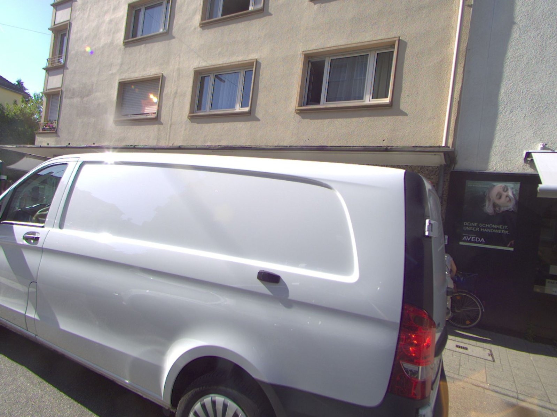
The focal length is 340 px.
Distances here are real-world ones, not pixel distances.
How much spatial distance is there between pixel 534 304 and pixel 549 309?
20 cm

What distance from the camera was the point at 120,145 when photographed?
1199 centimetres

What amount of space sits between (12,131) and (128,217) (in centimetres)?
4085

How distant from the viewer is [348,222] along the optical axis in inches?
66.1

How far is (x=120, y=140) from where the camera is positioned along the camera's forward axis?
12012 millimetres

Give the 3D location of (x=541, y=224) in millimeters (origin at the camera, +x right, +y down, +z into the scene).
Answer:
(4519, 270, 6129)

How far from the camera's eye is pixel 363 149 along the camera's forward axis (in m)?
6.63

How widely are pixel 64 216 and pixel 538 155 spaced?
7041mm

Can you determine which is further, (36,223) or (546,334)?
(546,334)

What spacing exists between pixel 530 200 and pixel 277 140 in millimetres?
5433

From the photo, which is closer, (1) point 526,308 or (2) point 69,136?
(1) point 526,308

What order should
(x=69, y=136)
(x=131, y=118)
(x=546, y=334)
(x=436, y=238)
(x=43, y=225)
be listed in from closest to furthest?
(x=436, y=238) → (x=43, y=225) → (x=546, y=334) → (x=131, y=118) → (x=69, y=136)

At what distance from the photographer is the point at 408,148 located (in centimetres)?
626

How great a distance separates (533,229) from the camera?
20.3ft

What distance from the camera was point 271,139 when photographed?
9009 mm

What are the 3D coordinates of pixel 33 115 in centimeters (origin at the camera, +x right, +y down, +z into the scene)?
(-2774, -1018, 3802)

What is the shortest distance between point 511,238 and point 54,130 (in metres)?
16.3

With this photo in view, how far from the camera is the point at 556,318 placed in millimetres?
5947

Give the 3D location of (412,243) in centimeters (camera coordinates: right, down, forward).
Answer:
(57, 14, 149)

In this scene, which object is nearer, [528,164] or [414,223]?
[414,223]

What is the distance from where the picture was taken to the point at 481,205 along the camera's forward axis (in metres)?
6.62

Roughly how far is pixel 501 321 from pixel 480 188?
234cm

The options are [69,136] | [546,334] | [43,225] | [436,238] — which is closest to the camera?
[436,238]
